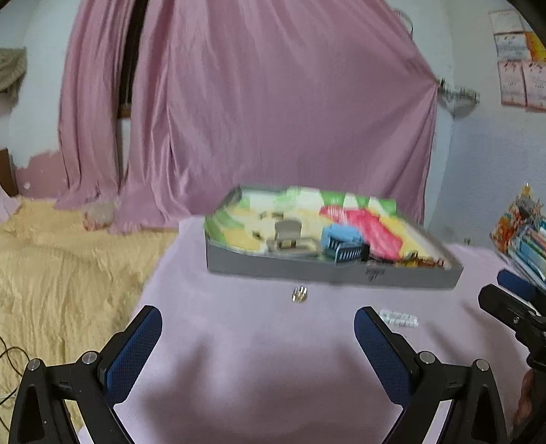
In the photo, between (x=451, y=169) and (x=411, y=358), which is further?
(x=451, y=169)

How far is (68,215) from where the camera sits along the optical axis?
3.191 ft

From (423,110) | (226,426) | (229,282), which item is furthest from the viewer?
(423,110)

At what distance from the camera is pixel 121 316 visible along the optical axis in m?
0.417

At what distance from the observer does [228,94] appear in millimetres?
903

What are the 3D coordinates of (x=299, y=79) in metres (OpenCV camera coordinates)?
(0.131, -0.662, 0.926)

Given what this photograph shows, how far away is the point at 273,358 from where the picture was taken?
15.0 cm

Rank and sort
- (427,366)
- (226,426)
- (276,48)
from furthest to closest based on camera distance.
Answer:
1. (276,48)
2. (226,426)
3. (427,366)

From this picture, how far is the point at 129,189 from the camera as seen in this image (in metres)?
0.951

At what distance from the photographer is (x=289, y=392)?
124mm

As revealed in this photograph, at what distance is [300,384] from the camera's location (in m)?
0.131

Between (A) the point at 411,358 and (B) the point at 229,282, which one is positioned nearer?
(A) the point at 411,358

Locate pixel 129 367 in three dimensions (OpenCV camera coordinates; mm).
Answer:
(-54, 54, 62)

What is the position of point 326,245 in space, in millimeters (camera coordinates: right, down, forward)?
(64, 27, 272)

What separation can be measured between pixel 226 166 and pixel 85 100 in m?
1.066

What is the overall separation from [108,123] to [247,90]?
31.73 inches

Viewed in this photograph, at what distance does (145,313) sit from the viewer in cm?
8.9

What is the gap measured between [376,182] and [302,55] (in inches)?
28.30

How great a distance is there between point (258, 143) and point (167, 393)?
0.994 m

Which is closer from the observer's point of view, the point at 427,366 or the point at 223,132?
the point at 427,366

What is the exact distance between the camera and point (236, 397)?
0.116m

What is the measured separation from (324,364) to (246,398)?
0.215ft

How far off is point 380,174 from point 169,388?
1.193 metres
